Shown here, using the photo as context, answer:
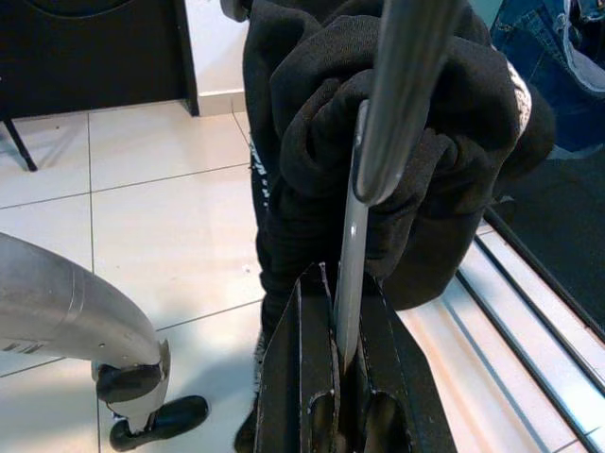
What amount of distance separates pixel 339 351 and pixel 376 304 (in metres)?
0.014

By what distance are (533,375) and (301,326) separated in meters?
1.017

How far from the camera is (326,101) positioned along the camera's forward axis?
9.0 cm

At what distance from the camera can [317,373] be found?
6.4 cm

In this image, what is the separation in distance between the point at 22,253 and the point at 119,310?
0.408ft

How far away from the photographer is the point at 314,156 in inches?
3.59

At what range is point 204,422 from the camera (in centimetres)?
76.4

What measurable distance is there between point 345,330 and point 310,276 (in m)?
0.015

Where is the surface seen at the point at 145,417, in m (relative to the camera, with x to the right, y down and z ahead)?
(-0.259, 0.326, 0.638)

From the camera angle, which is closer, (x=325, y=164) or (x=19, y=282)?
(x=325, y=164)

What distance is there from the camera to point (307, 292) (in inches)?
3.12

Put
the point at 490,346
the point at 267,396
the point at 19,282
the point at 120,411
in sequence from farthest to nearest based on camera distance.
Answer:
1. the point at 490,346
2. the point at 120,411
3. the point at 19,282
4. the point at 267,396

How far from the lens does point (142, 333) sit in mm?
462

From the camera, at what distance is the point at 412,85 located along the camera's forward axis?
62mm

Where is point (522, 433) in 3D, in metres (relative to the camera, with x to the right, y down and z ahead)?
(0.456, 0.438, 0.793)

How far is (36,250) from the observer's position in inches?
14.02

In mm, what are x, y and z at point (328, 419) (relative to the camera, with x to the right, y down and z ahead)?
(4, 32, 63)

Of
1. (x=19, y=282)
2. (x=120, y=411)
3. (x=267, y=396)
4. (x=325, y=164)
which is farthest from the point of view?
(x=120, y=411)

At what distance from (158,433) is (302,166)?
77.7 centimetres

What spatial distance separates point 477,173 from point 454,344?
36.13 inches

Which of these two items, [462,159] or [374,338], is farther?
[462,159]

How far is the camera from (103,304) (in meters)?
0.409
